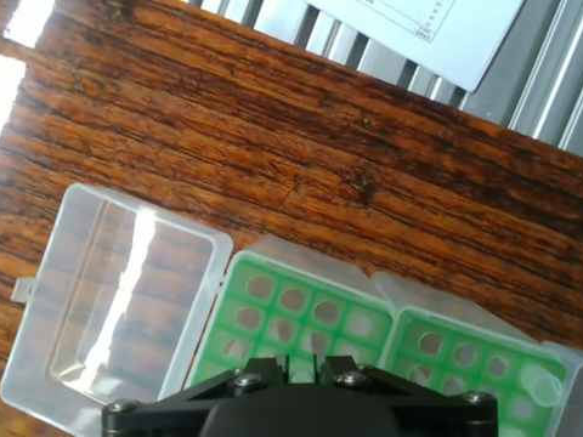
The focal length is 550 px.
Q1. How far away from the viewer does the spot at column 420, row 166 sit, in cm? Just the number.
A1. 39.4

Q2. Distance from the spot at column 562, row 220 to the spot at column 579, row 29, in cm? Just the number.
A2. 13.7

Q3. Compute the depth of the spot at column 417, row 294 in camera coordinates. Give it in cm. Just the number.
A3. 36.0

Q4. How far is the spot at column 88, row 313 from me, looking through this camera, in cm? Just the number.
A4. 40.4

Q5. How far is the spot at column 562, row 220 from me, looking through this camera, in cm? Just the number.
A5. 39.4

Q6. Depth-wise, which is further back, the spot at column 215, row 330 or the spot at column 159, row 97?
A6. spot at column 159, row 97

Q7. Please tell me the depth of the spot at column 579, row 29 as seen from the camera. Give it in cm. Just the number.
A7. 38.5

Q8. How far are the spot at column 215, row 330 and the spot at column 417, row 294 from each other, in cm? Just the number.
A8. 14.9

